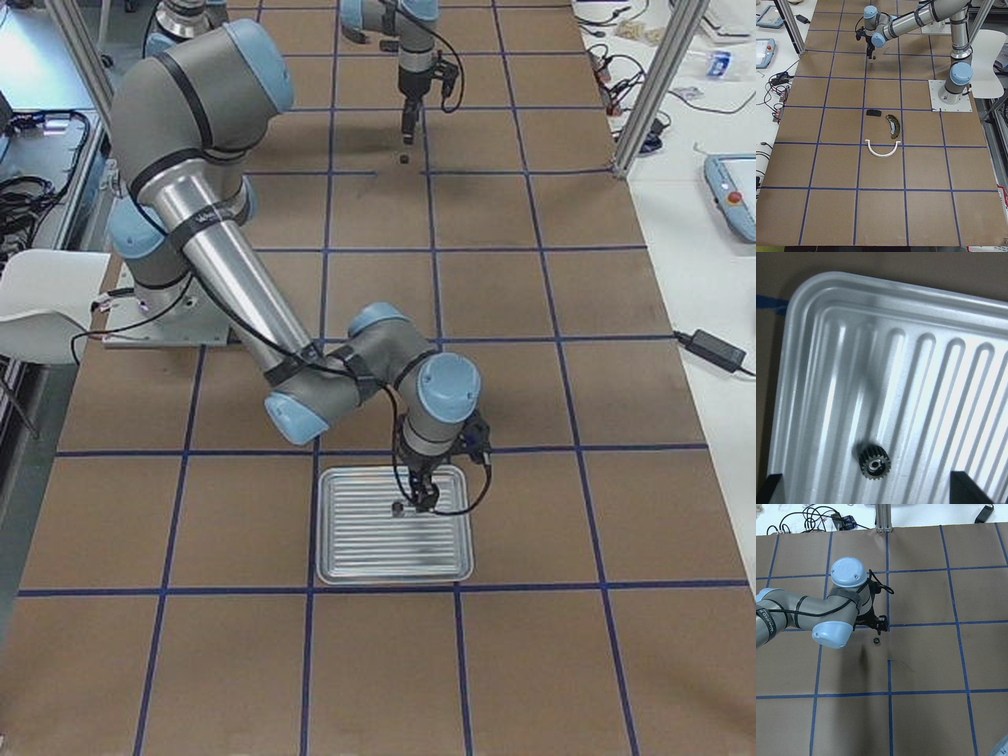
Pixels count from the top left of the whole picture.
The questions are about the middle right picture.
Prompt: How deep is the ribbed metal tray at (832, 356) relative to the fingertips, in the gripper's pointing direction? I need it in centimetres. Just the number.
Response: 2.4

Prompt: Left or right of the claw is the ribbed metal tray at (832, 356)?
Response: left

